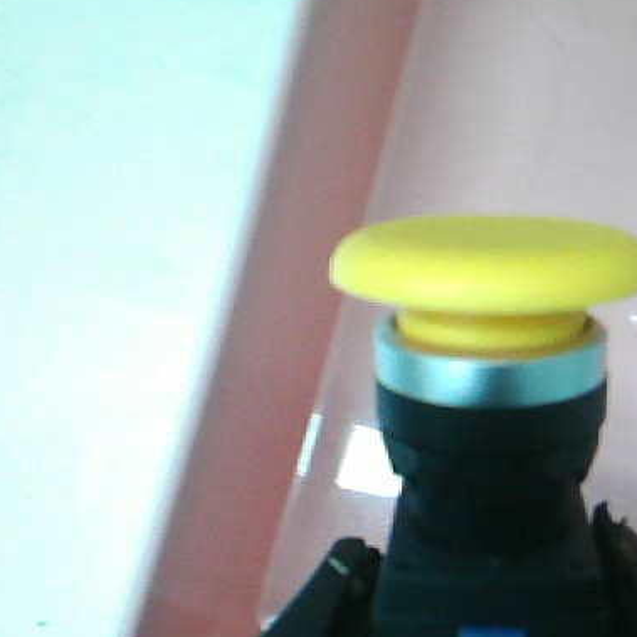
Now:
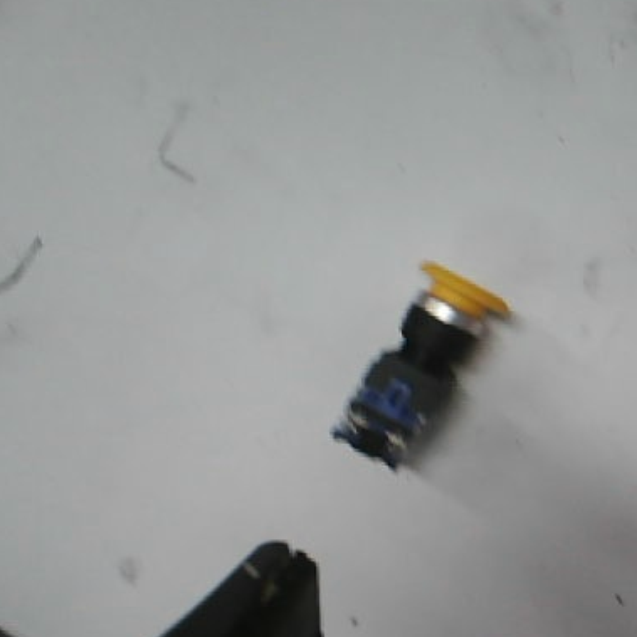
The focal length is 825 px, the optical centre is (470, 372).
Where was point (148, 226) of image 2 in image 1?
out of view
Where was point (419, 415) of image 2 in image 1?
out of view
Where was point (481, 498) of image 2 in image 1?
out of view
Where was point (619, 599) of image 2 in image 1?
[37, 621]
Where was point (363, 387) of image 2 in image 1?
out of view
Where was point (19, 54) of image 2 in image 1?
out of view
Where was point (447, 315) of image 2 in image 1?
out of view
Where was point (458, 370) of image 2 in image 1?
out of view
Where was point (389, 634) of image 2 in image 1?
out of view
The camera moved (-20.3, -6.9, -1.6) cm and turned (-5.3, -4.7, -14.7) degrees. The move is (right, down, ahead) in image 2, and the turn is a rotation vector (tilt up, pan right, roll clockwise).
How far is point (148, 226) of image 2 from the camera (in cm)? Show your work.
Same point in image 1: out of view, so can't triangulate
Depth ≈ 34.8 cm
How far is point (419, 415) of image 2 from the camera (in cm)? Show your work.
Same point in image 1: out of view, so can't triangulate
Depth ≈ 30.6 cm
